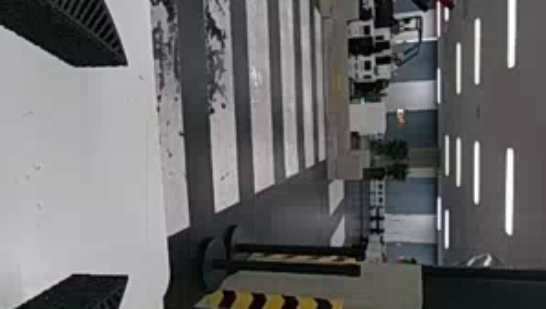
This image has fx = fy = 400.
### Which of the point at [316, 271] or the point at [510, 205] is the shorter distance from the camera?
point at [316, 271]

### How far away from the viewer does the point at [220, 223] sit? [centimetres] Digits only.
257

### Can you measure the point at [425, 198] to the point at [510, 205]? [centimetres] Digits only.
902

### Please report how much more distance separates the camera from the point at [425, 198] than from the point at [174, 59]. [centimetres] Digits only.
1227

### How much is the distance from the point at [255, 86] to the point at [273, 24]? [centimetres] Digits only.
87

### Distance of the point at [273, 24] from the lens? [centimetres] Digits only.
378

